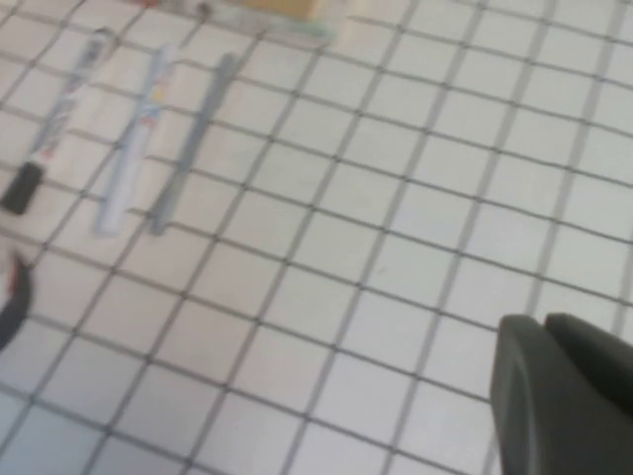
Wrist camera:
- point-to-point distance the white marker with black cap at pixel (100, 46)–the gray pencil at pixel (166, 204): 0.157 metres.
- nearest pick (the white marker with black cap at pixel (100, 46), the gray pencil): The gray pencil.
